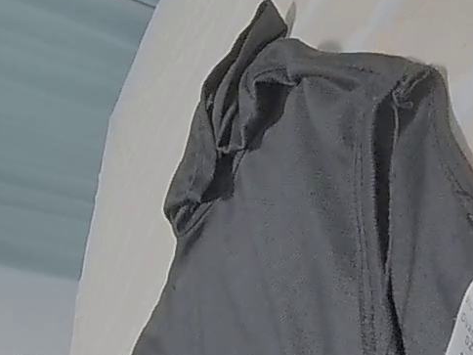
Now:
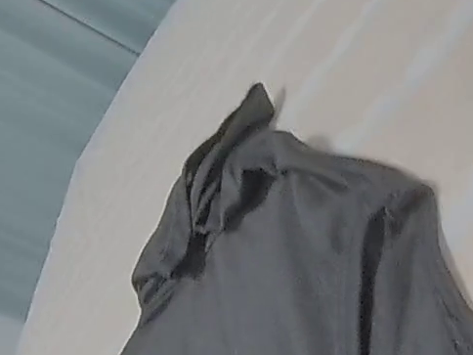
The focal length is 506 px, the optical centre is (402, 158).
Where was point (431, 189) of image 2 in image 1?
[439, 72]
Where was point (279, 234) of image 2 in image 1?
[297, 141]
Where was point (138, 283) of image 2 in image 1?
[170, 212]
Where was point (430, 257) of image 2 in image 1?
[442, 139]
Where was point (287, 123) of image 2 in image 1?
[298, 33]
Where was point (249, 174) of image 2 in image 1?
[263, 86]
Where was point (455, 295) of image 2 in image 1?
[468, 171]
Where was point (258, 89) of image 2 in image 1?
[267, 6]
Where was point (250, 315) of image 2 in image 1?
[277, 224]
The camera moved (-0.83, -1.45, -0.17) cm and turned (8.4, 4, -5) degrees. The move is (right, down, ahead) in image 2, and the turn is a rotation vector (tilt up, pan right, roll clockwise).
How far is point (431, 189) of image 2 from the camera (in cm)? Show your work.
Same point in image 1: (439, 72)
Lens distortion: small
With the camera's turn undone = (439, 72) rotated by (-8.4, -4, 5) degrees = (407, 149)
Disparity in y = 149 - 189 = -40 px
Pixels from centre = 149 - 158 = -9 px
Depth = (focal length * move down - pixels from centre * move ahead) / disparity = (506 * (-1.45) - (-9) * (-0.17)) / (-40) = (-733.7 - 1.53) / (-40) = -735.23 / (-40) = 18.4 cm
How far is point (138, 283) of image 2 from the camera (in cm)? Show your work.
Same point in image 1: (170, 212)
Lens distortion: too large to triangulate
Estimated depth ≈ 32.1 cm
